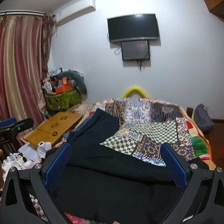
distance from the pants located at <111, 186> to the point at <126, 34> is roughly 163 centimeters
Between the pants located at <111, 186> and the point at <161, 121>, the one lying at greater depth is the point at <161, 121>.
Relative to the camera, the point at <125, 28> is deeper than the point at <173, 147> by 75 centimeters.
By my estimate, the point at <126, 34> is 122 centimeters from the camera.
A string stretched from the point at <96, 89> to the point at <161, 121> would measure 138 centimeters.
